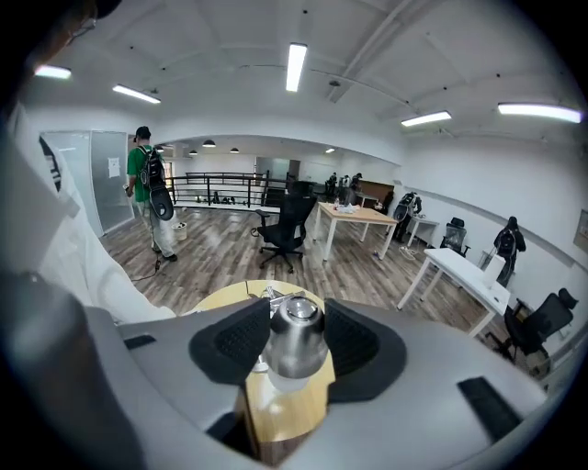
Say whether the spot at pixel (201, 128) sits closer to the lens than the spot at pixel (406, 232) does. Write 1 for yes and 0 for no.

1

How far from the camera would you say the spot at pixel (415, 267) is, in m? Number only.

2.05

Please verify whether the lens is less than 1 m from the spot at pixel (326, 204). Write 1 for yes and 0 for no.

0

